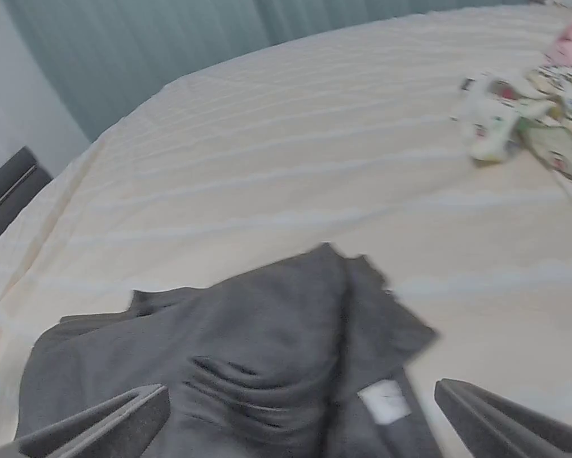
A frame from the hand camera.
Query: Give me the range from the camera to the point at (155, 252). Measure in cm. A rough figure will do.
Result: Looks like 30 cm.
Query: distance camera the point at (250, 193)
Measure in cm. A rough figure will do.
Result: Around 32 cm.
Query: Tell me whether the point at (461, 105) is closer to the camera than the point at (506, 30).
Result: Yes.
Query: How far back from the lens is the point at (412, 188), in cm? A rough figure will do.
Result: Depth: 24 cm.
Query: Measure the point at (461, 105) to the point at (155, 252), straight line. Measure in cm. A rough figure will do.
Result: I'd say 38 cm.
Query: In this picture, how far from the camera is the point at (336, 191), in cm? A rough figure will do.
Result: It's 27 cm away.
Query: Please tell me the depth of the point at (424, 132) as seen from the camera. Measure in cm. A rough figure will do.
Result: Close to 30 cm.
